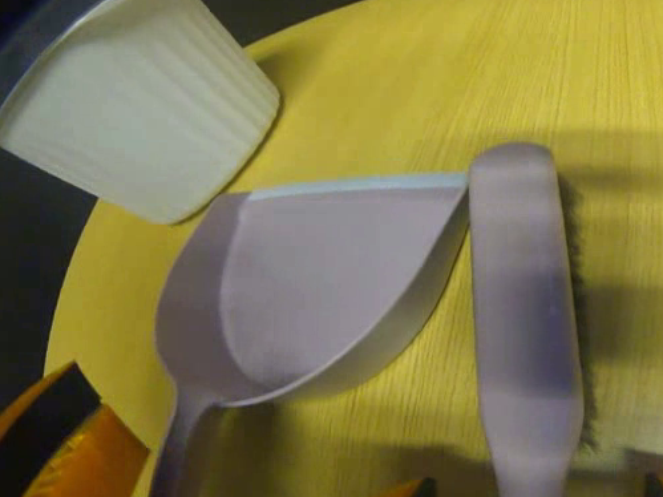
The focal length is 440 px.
Looking through the camera, pixel x=577, y=12 is about 23.4cm away.
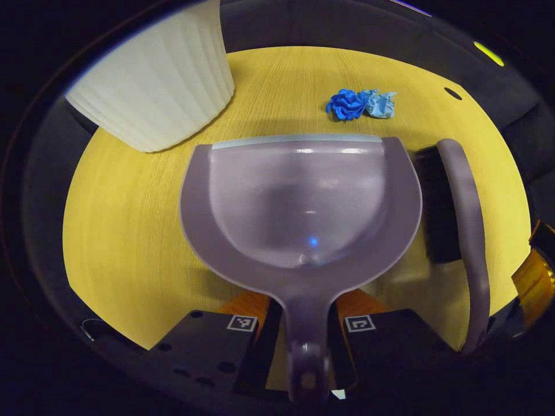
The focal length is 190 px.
Looking through the camera, pixel x=258, y=257 is about 16.0cm away.
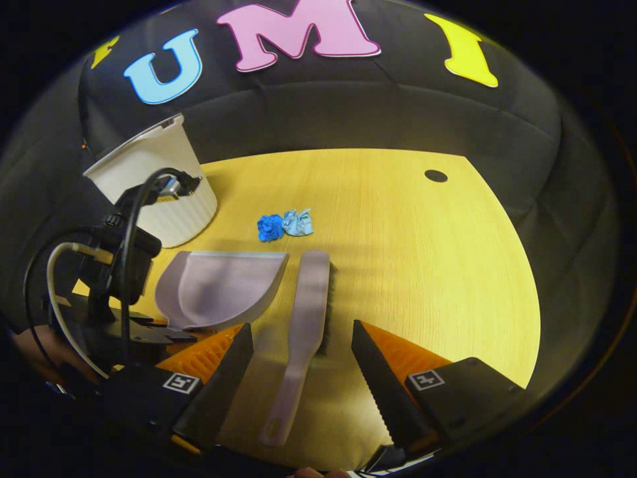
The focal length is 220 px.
Looking through the camera, the dustpan at x=215, y=289 is about 27.7cm away.
